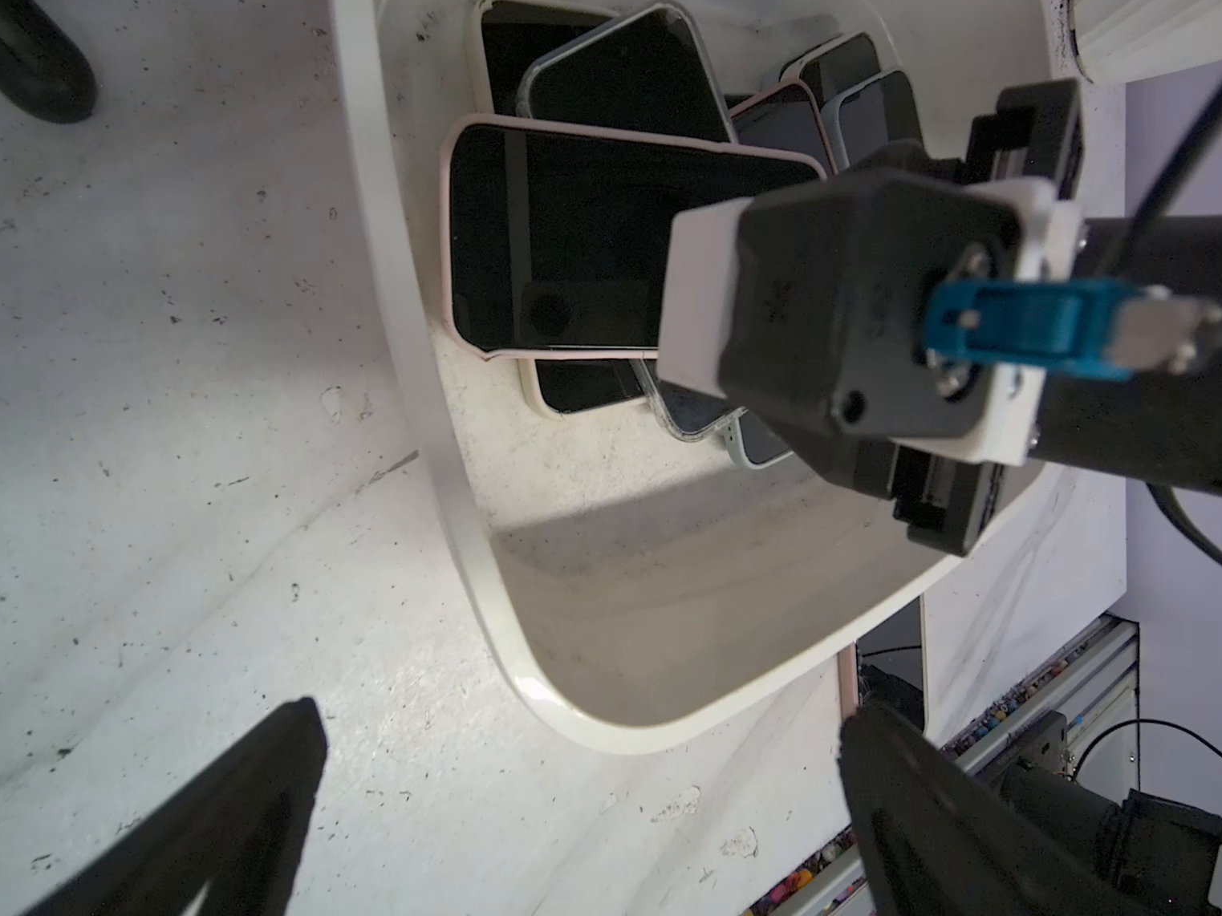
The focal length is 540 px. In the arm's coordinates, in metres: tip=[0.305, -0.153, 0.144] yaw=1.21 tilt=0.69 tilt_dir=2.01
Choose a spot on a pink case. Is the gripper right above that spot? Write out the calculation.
Pink case: at (476, 119)
Going straight down, the gripper lands at: (495, 641)
Gap right in the image ≈ 0.009 m (as if seen from straight overhead; perspective puts the point's pixel left of the landing spot)
Gap up in the image ≈ 0.147 m
Image right, in the arm's axes = (cos(yaw), sin(yaw)) = (cos(1.21), sin(1.21)) = (0.353, 0.936)
Image up, in the arm's axes = (-sin(yaw), cos(yaw)) = (-0.936, 0.353)
Move = gap right × image right + gap up × image up = 0.009 × (0.353, 0.936) + 0.147 × (-0.936, 0.353) = (-0.134, 0.060) m
Goal = tip + move = (0.305, -0.153) + (-0.134, 0.060) = (0.171, -0.093) m
Length of the move = √((-0.134)² + 0.060²) = 0.147 m
Lined up (within 0.02 m)? 0.147 ≥ 0.02, so no
